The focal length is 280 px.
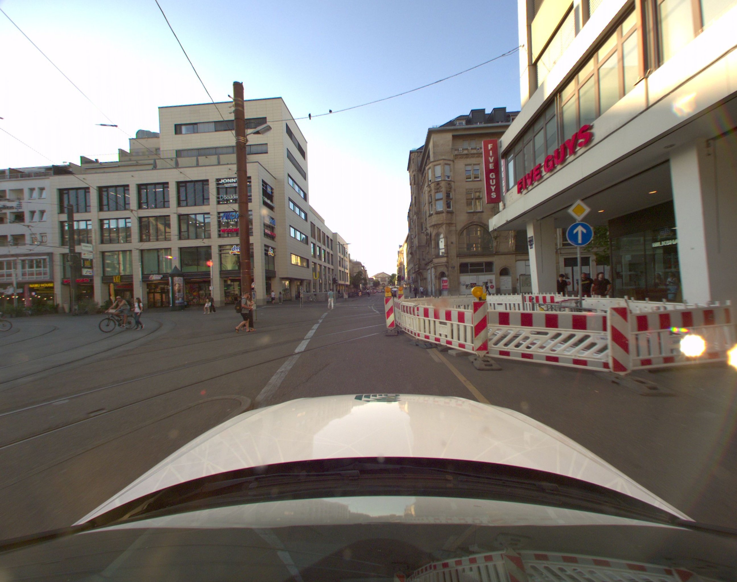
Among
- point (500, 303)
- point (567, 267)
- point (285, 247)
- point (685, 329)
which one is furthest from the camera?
point (285, 247)

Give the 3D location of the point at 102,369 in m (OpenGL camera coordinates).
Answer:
(-5.88, -1.72, -5.97)

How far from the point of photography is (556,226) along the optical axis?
11.2 meters

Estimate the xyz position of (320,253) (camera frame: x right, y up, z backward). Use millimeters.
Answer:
(-13441, 8867, -68900)

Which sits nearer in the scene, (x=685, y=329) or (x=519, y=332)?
(x=685, y=329)

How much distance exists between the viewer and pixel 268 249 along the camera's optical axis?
38.1 meters

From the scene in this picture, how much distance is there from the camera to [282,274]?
41427mm

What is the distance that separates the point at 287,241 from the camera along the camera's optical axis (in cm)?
4181

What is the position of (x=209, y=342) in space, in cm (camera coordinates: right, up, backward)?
(-522, -168, -878)

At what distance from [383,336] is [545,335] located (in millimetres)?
4666

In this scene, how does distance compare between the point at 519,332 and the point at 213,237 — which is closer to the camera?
the point at 519,332

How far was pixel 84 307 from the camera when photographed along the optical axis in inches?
1344

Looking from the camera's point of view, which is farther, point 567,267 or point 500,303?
point 567,267

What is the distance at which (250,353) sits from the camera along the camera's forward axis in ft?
22.8

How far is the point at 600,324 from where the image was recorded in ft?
14.8

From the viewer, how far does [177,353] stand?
23.8 feet

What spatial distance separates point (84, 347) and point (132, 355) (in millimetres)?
3240

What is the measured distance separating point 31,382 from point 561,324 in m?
9.92

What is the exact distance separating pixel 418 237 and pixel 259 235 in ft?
80.7

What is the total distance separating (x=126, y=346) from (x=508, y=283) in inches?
1407

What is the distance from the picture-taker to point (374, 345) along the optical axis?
23.5 feet

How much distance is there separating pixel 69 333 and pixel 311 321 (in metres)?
11.3

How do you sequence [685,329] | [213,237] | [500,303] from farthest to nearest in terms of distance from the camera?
[213,237]
[500,303]
[685,329]
